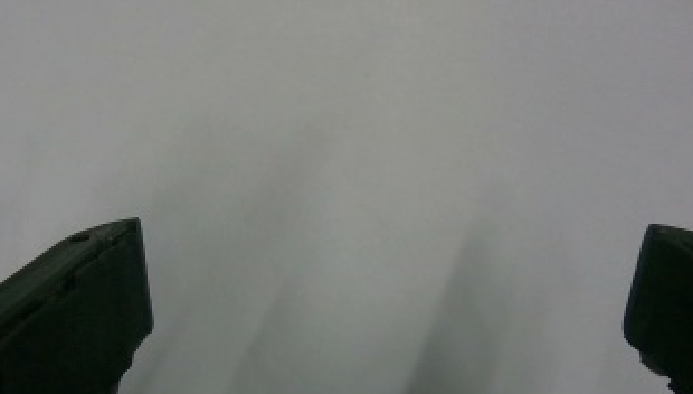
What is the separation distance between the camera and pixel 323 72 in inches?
6.89

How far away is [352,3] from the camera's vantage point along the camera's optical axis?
0.630ft

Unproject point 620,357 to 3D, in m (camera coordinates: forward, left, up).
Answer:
(0.142, -0.081, -0.048)

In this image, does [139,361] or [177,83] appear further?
[177,83]

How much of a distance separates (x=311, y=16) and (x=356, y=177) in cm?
7.0

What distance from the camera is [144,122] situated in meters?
0.157

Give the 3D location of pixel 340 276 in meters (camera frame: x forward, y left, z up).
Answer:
(0.142, 0.002, -0.023)

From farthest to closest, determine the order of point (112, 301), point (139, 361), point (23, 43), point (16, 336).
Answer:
point (23, 43), point (139, 361), point (112, 301), point (16, 336)

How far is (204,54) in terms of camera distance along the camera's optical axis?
0.172 meters

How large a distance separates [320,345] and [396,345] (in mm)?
21

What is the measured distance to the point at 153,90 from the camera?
163 mm

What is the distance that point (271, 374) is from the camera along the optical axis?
127 millimetres

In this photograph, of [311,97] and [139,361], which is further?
[311,97]

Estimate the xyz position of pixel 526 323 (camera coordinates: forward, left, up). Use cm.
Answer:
(14.3, -5.4, -3.8)

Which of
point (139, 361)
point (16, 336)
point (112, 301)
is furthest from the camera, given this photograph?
point (139, 361)

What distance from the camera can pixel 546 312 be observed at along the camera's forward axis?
0.145m

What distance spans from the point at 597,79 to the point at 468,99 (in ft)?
0.183

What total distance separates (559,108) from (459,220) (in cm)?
6.4

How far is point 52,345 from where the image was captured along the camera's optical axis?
2.47 inches

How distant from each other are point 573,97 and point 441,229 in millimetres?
79

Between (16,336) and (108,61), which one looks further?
(108,61)

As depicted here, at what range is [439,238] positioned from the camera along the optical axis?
0.152m

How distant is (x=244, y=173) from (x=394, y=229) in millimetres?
50
